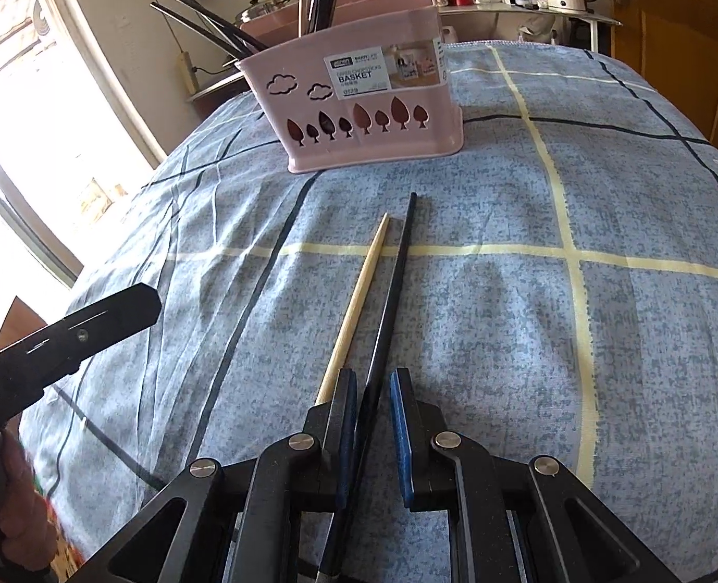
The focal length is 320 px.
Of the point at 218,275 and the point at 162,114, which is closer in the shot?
the point at 218,275

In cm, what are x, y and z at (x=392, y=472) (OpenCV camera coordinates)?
(1.2, 6.7, 10.6)

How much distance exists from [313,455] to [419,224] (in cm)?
13.5

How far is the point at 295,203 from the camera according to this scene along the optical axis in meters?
0.22

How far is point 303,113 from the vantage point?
0.697ft

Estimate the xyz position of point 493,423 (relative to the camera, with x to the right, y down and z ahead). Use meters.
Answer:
(0.049, 0.048, 0.103)

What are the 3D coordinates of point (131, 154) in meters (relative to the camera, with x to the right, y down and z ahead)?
(-1.126, -0.675, 1.176)

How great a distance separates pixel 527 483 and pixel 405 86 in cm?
21.7

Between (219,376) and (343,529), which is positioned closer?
(343,529)

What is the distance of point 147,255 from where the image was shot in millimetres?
264

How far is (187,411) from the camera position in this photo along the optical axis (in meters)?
0.15

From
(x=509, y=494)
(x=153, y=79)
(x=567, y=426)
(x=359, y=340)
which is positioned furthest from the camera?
(x=153, y=79)

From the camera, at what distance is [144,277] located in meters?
0.24

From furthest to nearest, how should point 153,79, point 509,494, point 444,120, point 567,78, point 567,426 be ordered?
point 153,79
point 567,78
point 444,120
point 567,426
point 509,494

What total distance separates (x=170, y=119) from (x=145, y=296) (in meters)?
1.54

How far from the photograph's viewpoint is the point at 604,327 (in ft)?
0.35

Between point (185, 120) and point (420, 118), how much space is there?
60.49 inches

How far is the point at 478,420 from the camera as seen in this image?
10.6 centimetres

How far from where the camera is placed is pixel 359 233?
0.606 feet

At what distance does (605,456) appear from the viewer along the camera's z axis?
0.08 m

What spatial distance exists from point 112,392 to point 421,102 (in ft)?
0.98

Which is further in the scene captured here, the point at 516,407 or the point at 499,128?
the point at 499,128

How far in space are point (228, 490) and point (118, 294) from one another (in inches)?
3.60
